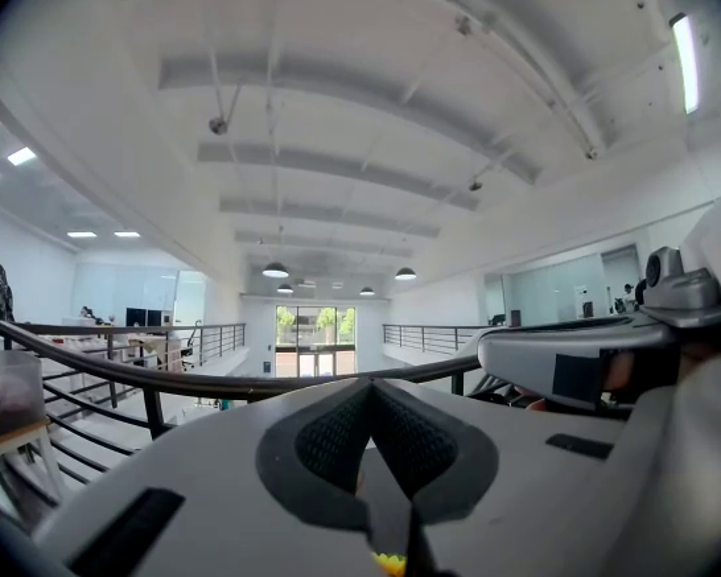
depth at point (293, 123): 2.315 metres.
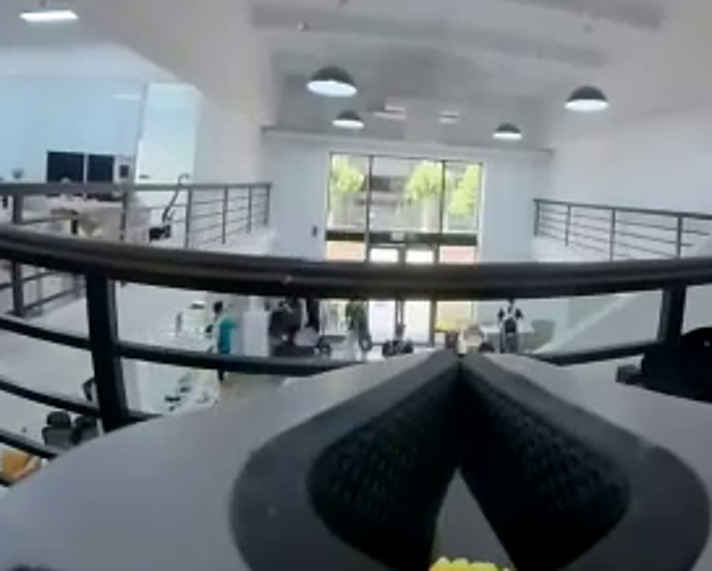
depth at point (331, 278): 0.880 metres.
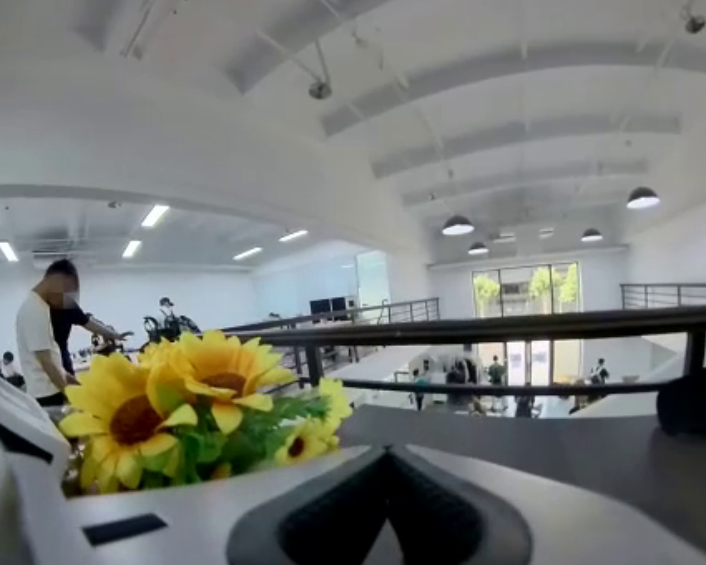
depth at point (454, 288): 6.953 metres.
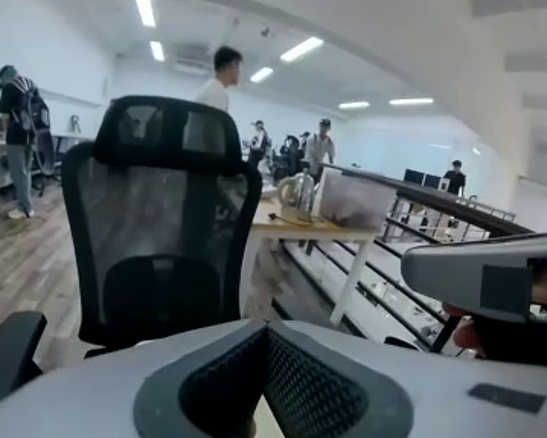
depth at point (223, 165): 0.582 metres.
